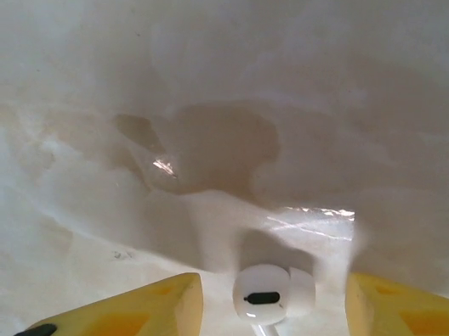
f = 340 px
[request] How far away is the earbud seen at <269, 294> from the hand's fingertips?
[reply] My estimate: 0.8 centimetres.
